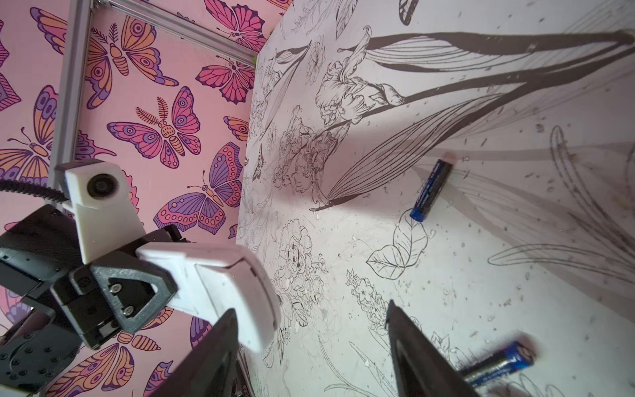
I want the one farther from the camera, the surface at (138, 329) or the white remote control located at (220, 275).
The surface at (138, 329) is further.
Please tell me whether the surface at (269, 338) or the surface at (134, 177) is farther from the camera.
The surface at (134, 177) is the more distant one.
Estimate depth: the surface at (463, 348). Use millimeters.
The surface at (463, 348) sits about 134 mm away.
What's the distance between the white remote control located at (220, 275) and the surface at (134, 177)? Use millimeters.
Just about 616 mm.
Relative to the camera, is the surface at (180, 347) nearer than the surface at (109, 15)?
no
